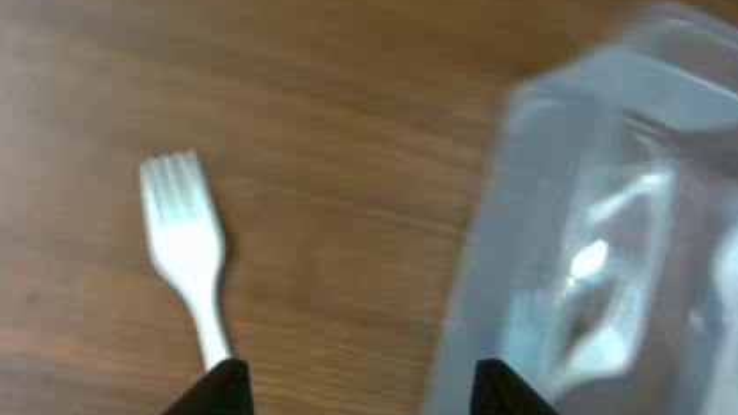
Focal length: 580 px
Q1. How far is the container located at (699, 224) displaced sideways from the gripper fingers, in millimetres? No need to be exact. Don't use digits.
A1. Right one hundred ninety-three millimetres

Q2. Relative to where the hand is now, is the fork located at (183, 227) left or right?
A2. Left

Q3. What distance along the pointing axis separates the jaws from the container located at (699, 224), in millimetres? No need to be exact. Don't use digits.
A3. Two hundred nineteen millimetres

